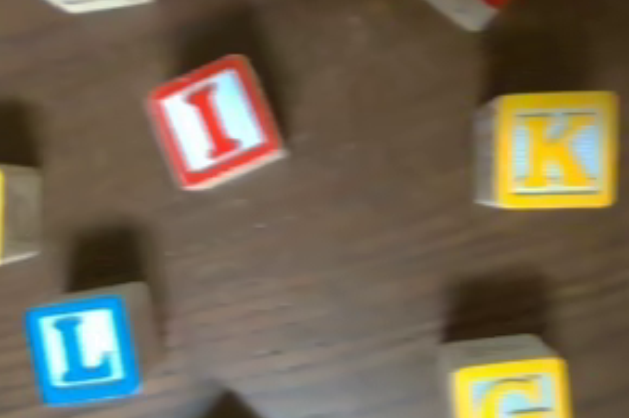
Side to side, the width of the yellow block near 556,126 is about 3.1 cm.
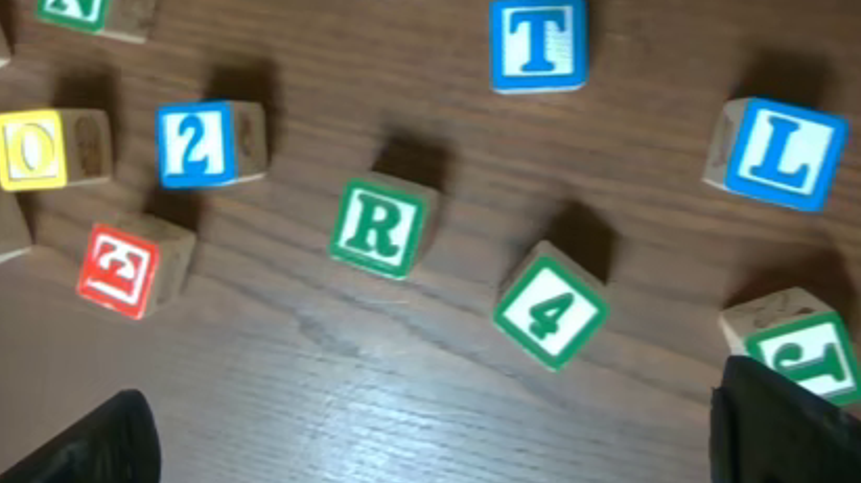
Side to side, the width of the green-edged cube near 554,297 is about 3.2 cm.
